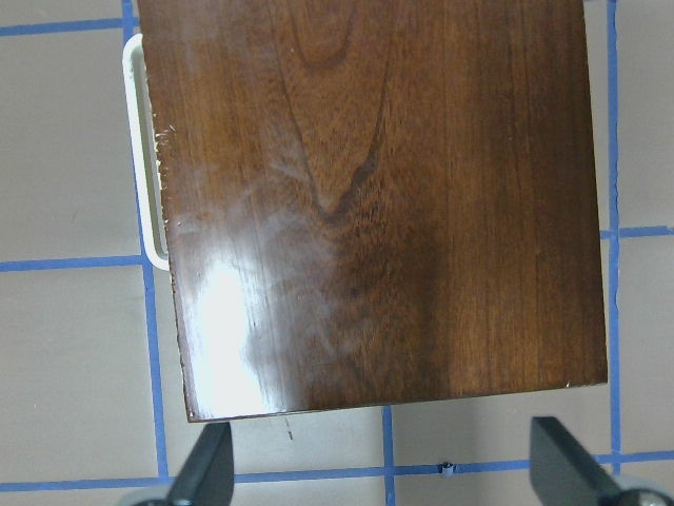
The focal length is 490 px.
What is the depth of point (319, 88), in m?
0.28
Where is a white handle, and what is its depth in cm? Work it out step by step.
Position in the image: (132, 57)
Edge pixels: (130, 39), (157, 267)
Size in the image = √((157 − 130)² + (267 − 39)²) = 230 px
Physical size ≈ 16.0 cm
Distance from the camera = focal length × physical size ÷ size in the image = 490 × 16.0 ÷ 230 = 34.1 cm
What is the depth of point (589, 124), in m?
0.28
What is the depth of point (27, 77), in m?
0.49
